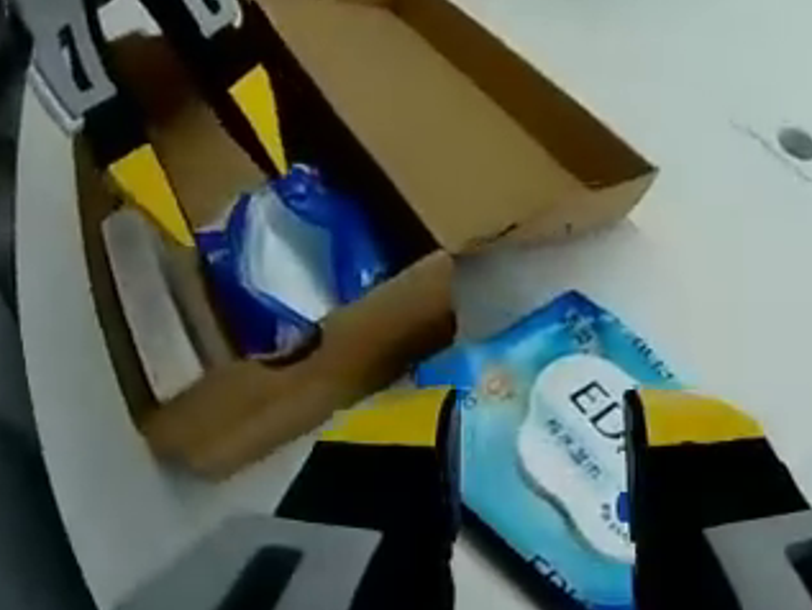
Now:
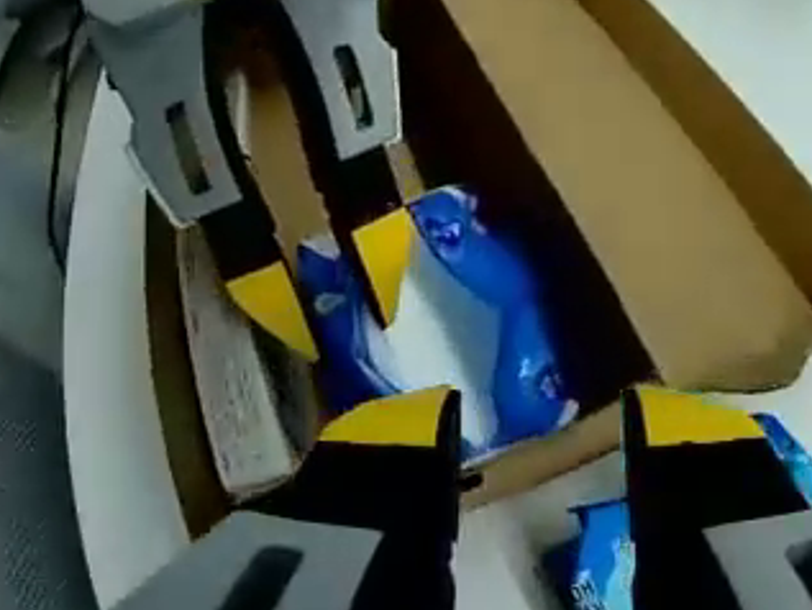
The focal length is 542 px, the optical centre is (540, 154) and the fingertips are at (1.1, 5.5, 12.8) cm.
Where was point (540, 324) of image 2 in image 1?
[371, 242]
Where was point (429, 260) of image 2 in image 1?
[283, 210]
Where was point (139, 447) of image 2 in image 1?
[96, 402]
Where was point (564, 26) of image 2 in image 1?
[381, 33]
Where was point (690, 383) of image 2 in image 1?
[462, 246]
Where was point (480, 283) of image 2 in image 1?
[320, 217]
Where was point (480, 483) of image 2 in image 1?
[327, 338]
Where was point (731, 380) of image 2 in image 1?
[492, 239]
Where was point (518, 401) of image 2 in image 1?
[359, 295]
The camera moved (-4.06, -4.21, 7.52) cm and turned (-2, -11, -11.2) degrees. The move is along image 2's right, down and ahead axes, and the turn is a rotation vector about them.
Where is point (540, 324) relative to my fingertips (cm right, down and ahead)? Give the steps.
In image 1: (371, 242)
Lens distortion: small
With the camera's turn undone = (371, 242) rotated by (2, 11, 11.2) degrees = (469, 196)
Disparity in y = 196 - 324 = -128 px
Pixels from centre = 196 - 154 = 42 px
Depth = (focal length · move down - pixels from centre · move ahead) / disparity = (542 · (-4.21) - 42 · 7.52) / (-128) = (-2281.82 - 315.84) / (-128) = -2597.66 / (-128) = 20.3 cm
Right of the camera ≈ 0.0 cm
Down from the camera ≈ 6.6 cm
From the fingertips = (right, down, depth) - fingertips = (0.0, 6.6, 20.3) - (1.1, 5.5, 12.8) = (-1.1, 1.1, 7.5) cm
Between the fingers? no
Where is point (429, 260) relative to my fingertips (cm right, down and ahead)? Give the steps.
In image 1: (283, 210)
Lens distortion: noticeable, but triangulation still works here
With the camera's turn undone = (283, 210) rotated by (2, 11, 11.2) degrees = (397, 150)
Disparity in y = 150 - 260 = -110 px
Pixels from centre = 150 - 154 = -4 px
Depth = (focal length · move down - pixels from centre · move ahead) / disparity = (542 · (-4.21) - (-4) · 7.52) / (-110) = (-2281.82 - (-30.08)) / (-110) = -2251.74 / (-110) = 20.5 cm
Right of the camera = (x - centre x) · depth / focal length = (429 - 540) · 20.5 / 542 = -4.2 cm
Down from the camera = (y - centre y) · depth / focal length = (260 - 154) · 20.5 / 542 = 4.0 cm
From the fingertips = (right, down, depth) - fingertips = (-4.2, 4.0, 20.5) - (1.1, 5.5, 12.8) = (-5.3, -1.5, 7.7) cm
Between the fingers? no
